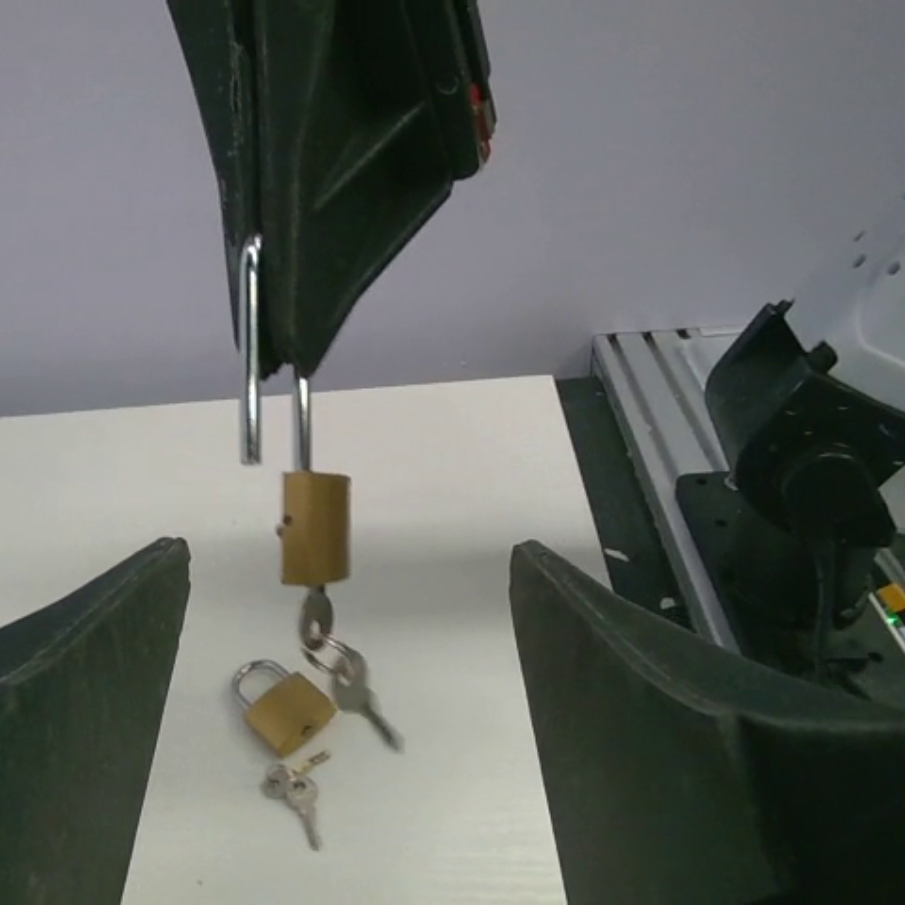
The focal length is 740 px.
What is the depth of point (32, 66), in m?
0.556
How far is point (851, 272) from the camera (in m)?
0.294
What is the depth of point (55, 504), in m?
0.553
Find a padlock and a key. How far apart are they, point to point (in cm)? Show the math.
Padlock: at (291, 711), depth ~ 36.3 cm
Key: at (349, 692), depth ~ 37.9 cm
Gap across the image ~ 2.9 cm
Depth gap = 37.9 - 36.3 = 1.6 cm
Total distance = sqrt(gap across the image**2 + depth gap**2) = sqrt(2.9**2 + 1.6**2) = 3.3 cm
